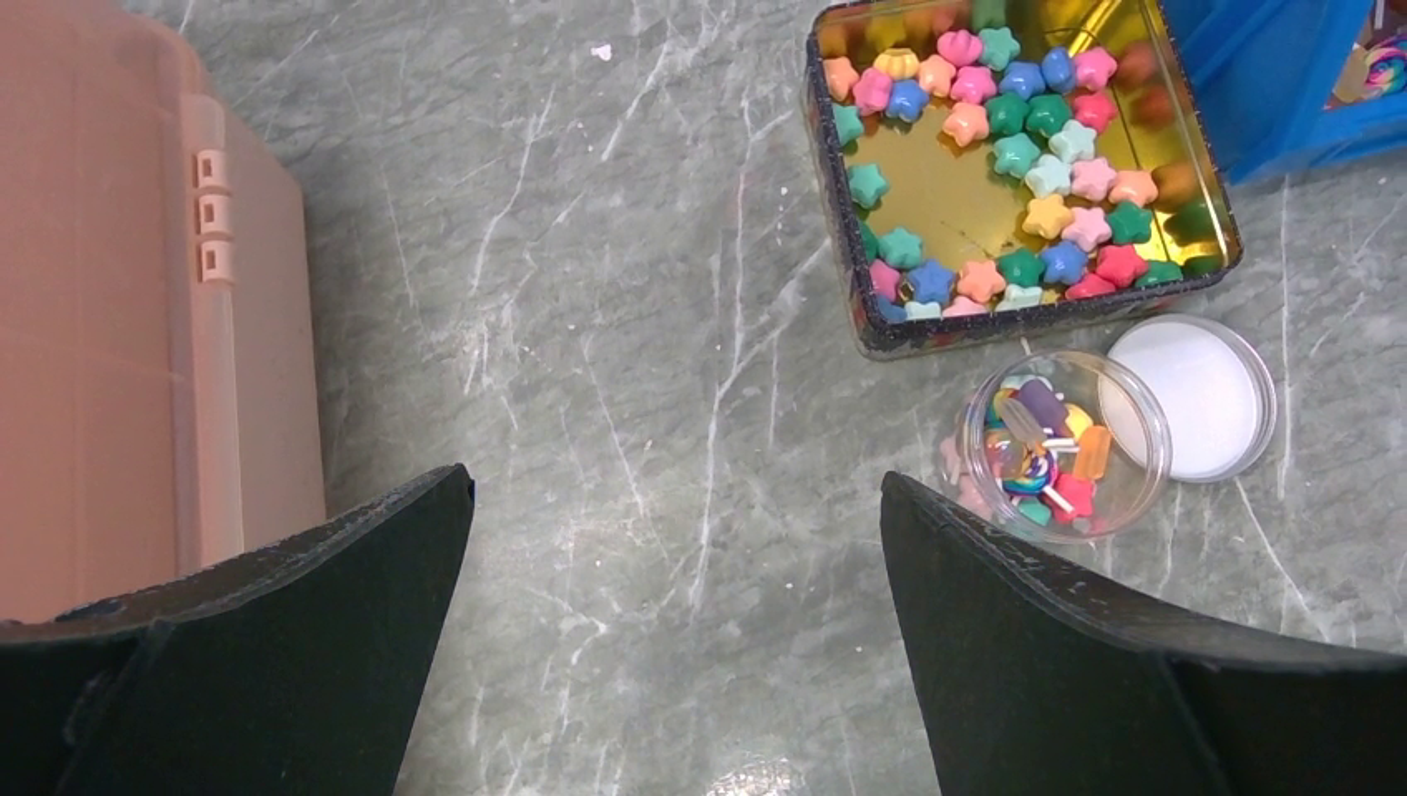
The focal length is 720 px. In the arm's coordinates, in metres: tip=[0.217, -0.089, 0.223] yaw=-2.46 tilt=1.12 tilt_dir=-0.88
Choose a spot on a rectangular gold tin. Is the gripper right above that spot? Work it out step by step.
Rectangular gold tin: pixel (949, 208)
Where the gripper would land: (697, 537)
Error right in the picture ≈ 0.133 m
Error up in the picture ≈ 0.172 m
Picture right, in the arm's axes = (cos(yaw), sin(yaw)) = (cos(-2.46), sin(-2.46)) = (-0.777, -0.630)
Picture up, in the arm's axes = (-sin(yaw), cos(yaw)) = (0.630, -0.777)
Move = error right × picture right + error up × picture up = 0.133 × (-0.777, -0.630) + 0.172 × (0.630, -0.777) = (0.005, -0.217) m
Target = tip + move = (0.217, -0.089) + (0.005, -0.217) = (0.222, -0.306) m
Distance to move = √(0.005² + (-0.217)²) = 0.217 m
Lined up (within 0.02 m)? 0.217 ≥ 0.02, so no
